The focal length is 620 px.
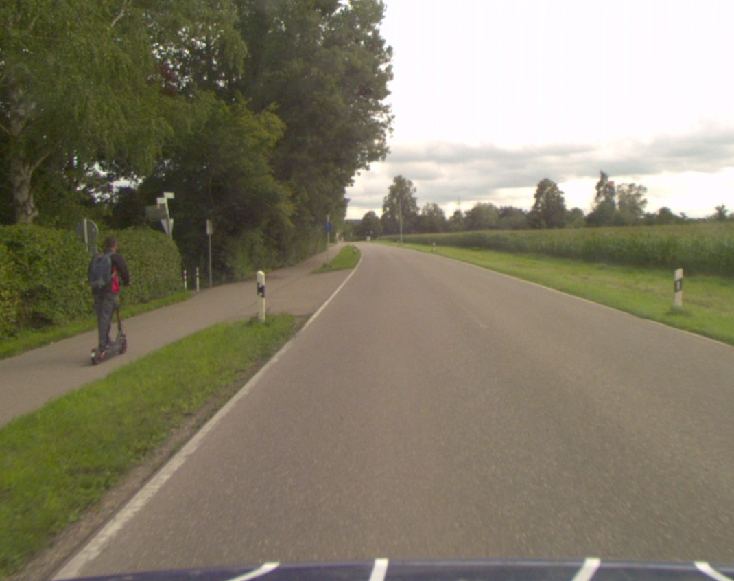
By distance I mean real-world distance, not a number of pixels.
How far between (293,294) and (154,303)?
432 centimetres

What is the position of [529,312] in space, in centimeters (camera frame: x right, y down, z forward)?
(339, 44, 1291)

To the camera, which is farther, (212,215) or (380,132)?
(380,132)

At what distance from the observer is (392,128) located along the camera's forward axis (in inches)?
1558

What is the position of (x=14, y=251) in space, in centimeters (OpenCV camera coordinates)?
(-746, -85, 1340)

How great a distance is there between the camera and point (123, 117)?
17.3 metres

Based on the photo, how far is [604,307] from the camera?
45.4ft

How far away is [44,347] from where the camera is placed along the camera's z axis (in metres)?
12.7

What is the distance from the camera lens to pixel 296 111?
40.2 m

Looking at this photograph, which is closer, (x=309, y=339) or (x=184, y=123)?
(x=309, y=339)

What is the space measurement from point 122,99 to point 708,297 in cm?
1583

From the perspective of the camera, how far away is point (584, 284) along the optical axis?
761 inches

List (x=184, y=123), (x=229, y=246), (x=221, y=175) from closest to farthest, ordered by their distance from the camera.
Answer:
1. (x=184, y=123)
2. (x=221, y=175)
3. (x=229, y=246)

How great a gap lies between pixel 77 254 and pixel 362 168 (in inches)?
1110

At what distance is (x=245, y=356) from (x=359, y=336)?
2386mm

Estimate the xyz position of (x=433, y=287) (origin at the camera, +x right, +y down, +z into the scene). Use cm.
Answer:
(209, -14, 1940)

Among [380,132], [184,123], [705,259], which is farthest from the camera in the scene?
[380,132]

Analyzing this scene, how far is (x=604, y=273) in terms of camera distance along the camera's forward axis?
84.9 ft

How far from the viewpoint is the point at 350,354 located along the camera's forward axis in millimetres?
9384

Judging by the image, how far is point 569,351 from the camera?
8767 millimetres

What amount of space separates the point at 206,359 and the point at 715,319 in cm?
946

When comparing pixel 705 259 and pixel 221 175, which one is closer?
pixel 705 259

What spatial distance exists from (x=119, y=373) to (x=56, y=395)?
1.26 m
